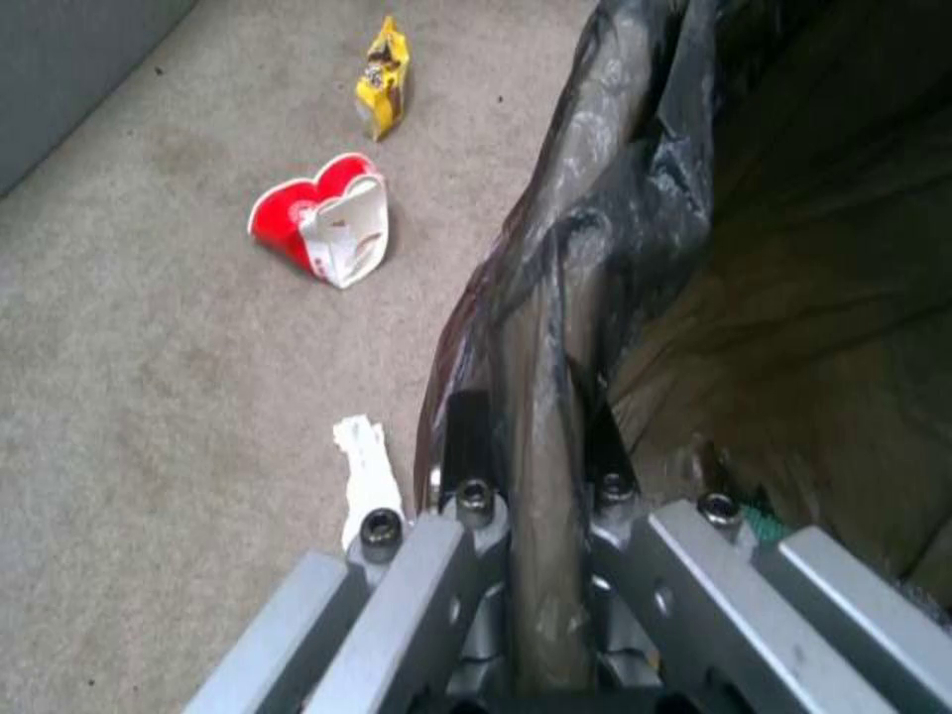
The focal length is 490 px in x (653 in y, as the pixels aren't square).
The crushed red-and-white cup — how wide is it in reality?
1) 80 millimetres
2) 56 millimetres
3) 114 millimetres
3)

